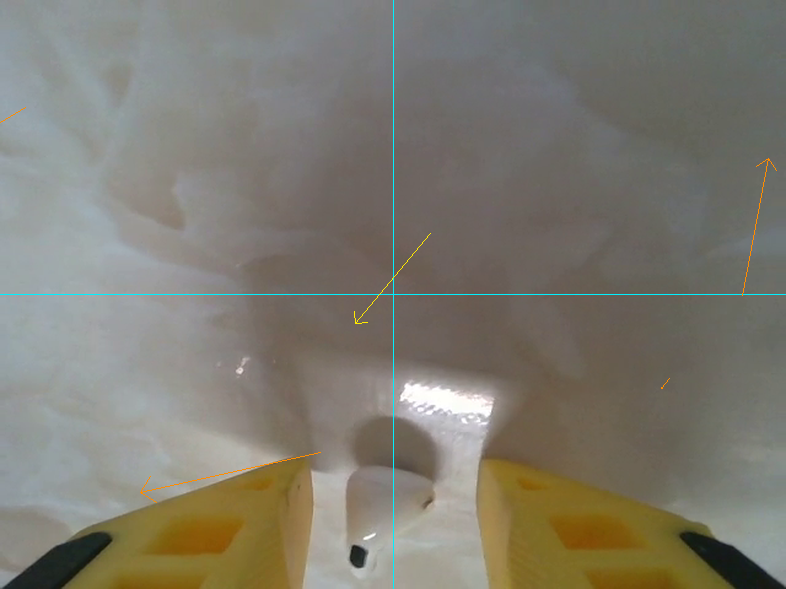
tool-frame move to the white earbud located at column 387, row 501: 2 mm to the left / 1 mm down / 4 mm back
